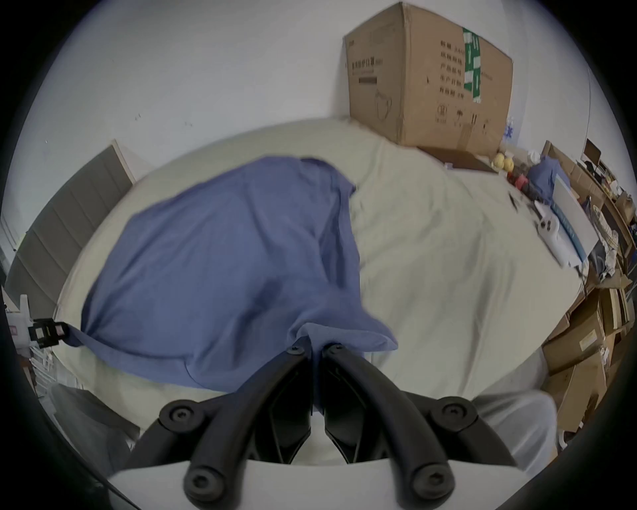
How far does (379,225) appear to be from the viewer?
276 millimetres

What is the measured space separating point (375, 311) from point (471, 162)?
635 mm

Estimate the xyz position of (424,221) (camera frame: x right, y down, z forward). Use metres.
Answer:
(0.172, -0.056, 0.274)

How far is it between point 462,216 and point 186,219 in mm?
532

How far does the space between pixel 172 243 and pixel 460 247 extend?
492 mm

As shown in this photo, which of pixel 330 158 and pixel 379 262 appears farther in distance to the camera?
pixel 330 158

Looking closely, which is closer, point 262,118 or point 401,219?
point 401,219

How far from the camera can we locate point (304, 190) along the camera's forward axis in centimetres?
33.4

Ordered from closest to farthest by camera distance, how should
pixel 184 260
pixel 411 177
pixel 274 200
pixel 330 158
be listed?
pixel 184 260
pixel 274 200
pixel 411 177
pixel 330 158

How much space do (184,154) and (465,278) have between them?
1.389 metres

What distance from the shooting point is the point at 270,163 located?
388mm

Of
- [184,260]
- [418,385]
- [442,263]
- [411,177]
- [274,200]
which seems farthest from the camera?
[411,177]

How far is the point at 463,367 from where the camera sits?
0.451 feet

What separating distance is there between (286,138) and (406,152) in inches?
16.77

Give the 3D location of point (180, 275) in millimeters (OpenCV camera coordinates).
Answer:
(-217, 31, 245)

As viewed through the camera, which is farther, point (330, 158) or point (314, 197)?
point (330, 158)

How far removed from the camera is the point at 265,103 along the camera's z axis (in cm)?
77.4

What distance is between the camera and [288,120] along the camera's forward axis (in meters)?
0.872

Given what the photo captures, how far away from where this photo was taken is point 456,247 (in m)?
0.236

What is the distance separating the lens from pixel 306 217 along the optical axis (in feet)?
0.942

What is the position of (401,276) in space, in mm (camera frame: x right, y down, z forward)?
(103, 26, 219)

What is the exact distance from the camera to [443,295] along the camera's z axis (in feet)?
0.642

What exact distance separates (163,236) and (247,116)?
0.894 meters
